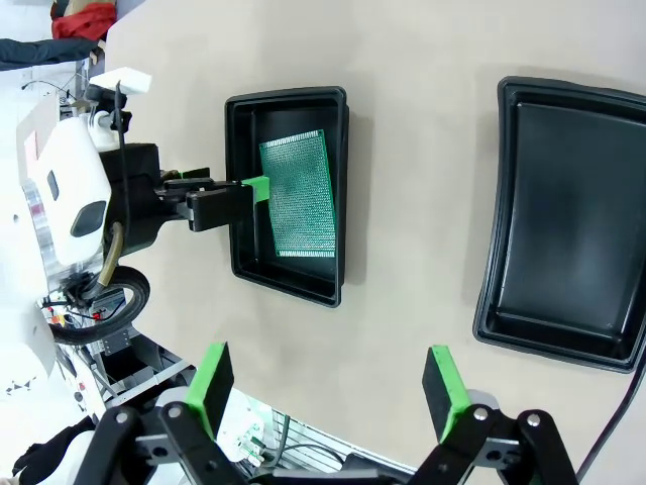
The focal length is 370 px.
Operator: Quick one: depth of pixel (477, 167)?
Robot: 25.1 cm.
Operator: Depth to pixel (522, 380), please.
Robot: 26.7 cm.
Operator: From the camera, how far is pixel (358, 462)?
Robot: 57.8 cm.
Operator: Along the viewing direction, how far away is pixel (444, 469)?
Robot: 7.1 cm.
